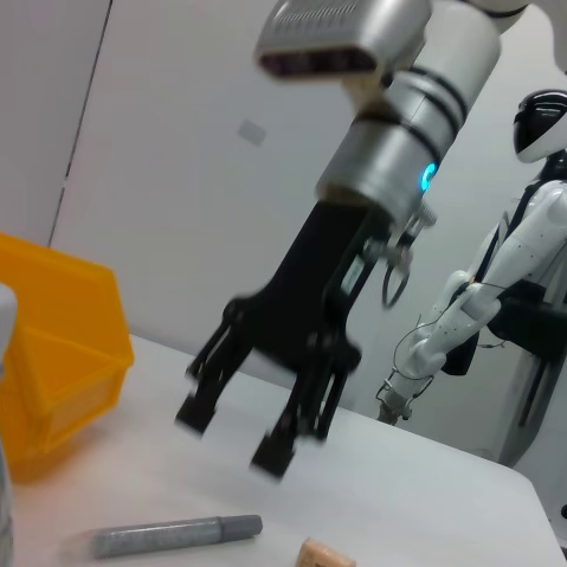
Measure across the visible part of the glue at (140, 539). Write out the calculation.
Real size ~ 12.3 cm
Edge pixels: (61, 549), (262, 526)
Size in the image = sqrt((262 - 61)**2 + (549 - 526)**2) = 202 px
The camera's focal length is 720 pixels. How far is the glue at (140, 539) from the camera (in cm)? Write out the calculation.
Distance = focal length * real size / size in the image = 720 * 12.3 / 202 = 43.8 cm
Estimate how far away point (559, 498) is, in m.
1.946
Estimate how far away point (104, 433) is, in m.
0.551
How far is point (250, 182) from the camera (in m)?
0.811
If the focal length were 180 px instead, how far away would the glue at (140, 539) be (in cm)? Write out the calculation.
Distance = focal length * real size / size in the image = 180 * 12.3 / 202 = 11.0 cm
